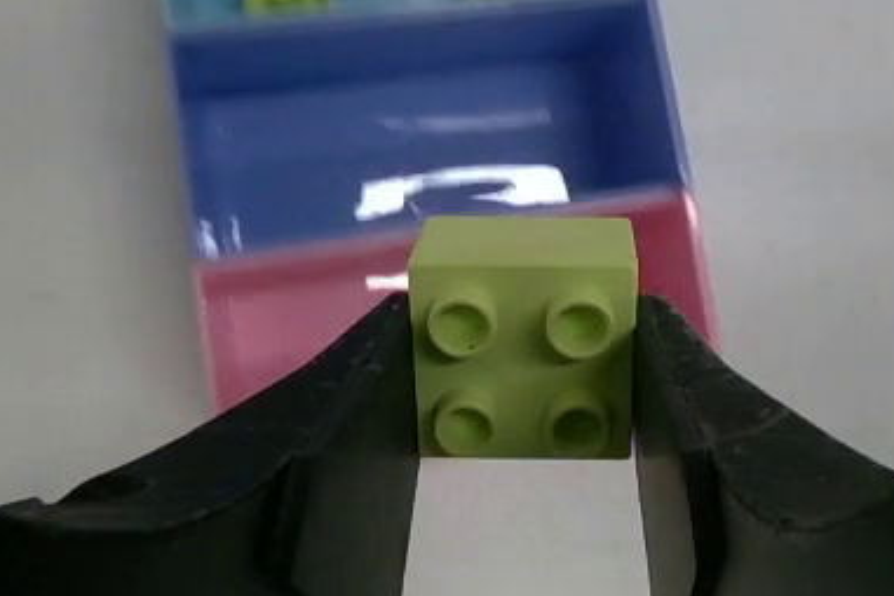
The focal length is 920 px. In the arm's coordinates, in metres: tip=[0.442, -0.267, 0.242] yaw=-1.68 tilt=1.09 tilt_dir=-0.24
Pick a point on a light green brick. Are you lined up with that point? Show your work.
Light green brick: pixel (524, 301)
Going straight down, the gripper lands at: (524, 314)
Error right in the picture ≈ -0.005 m
Error up in the picture ≈ 0.000 m
Picture right, in the arm's axes = (cos(yaw), sin(yaw)) = (cos(-1.68), sin(-1.68)) = (-0.109, -0.994)
Picture up, in the arm's axes = (-sin(yaw), cos(yaw)) = (0.994, -0.109)
Move = error right × picture right + error up × picture up = -0.005 × (-0.109, -0.994) + 0.000 × (0.994, -0.109) = (0.001, 0.005) m
New position = tip + move = (0.442, -0.267) + (0.001, 0.005) = (0.443, -0.262) m
Distance to move = √(0.001² + 0.005²) = 0.005 m
Lined up (within 0.02 m)? 0.005 < 0.02, so yes
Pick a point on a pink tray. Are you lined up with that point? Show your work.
Pink tray: pixel (275, 308)
Going straight down, the gripper lands at: (524, 314)
Error right in the picture ≈ -0.051 m
Error up in the picture ≈ 0.019 m
Picture right, in the arm's axes = (cos(yaw), sin(yaw)) = (cos(-1.68), sin(-1.68)) = (-0.109, -0.994)
Picture up, in the arm's axes = (-sin(yaw), cos(yaw)) = (0.994, -0.109)
Move = error right × picture right + error up × picture up = -0.051 × (-0.109, -0.994) + 0.019 × (0.994, -0.109) = (0.024, 0.049) m
New position = tip + move = (0.442, -0.267) + (0.024, 0.049) = (0.466, -0.218) m
Distance to move = √(0.024² + 0.049²) = 0.055 m
Lined up (within 0.02 m)? 0.055 ≥ 0.02, so no
